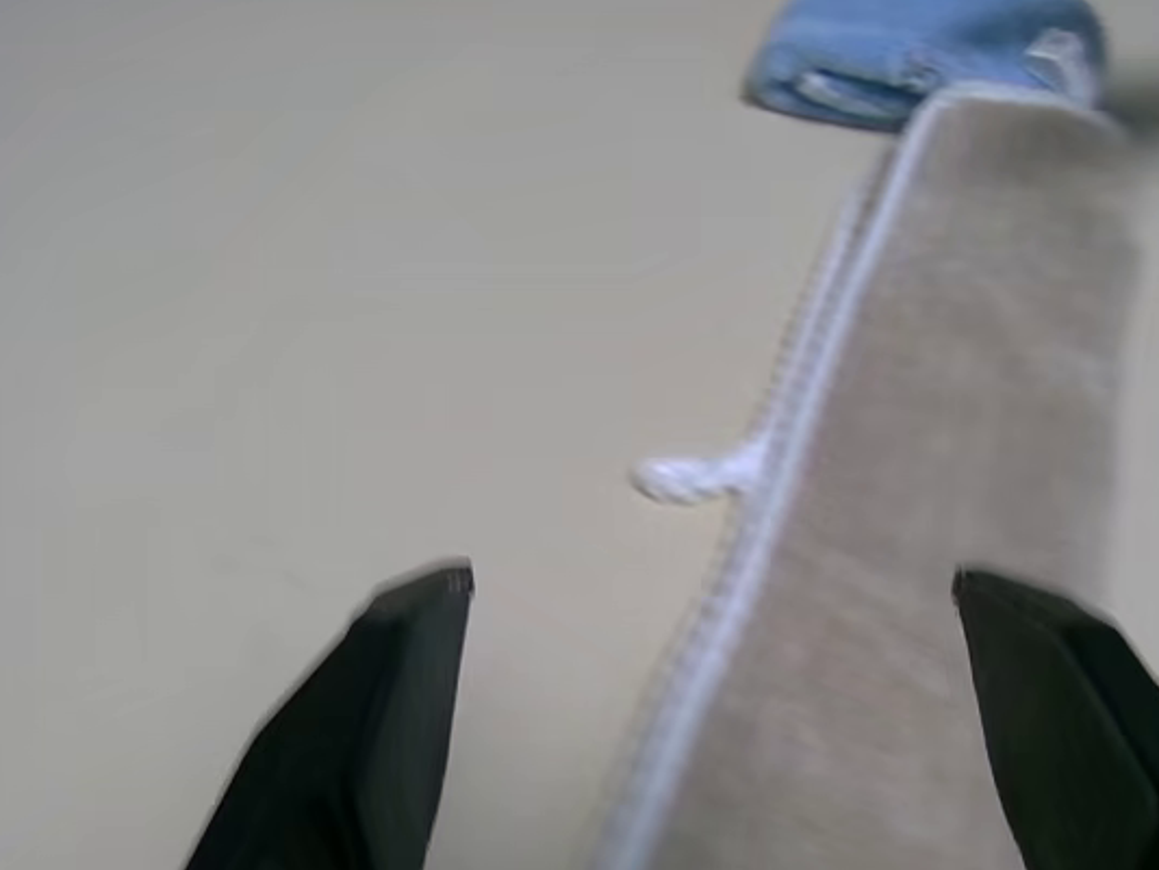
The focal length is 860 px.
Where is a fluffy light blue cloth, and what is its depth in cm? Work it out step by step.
Location: (860, 46)
Edge pixels: (760, 50), (1103, 50)
Apparent size = 1103 - 760 = 343 px
Real size: about 17.0 cm
Depth = focal length * real size / apparent size = 860 * 17.0 / 343 = 42.6 cm
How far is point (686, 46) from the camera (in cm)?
48.6
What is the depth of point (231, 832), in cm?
6.9
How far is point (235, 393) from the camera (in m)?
0.336
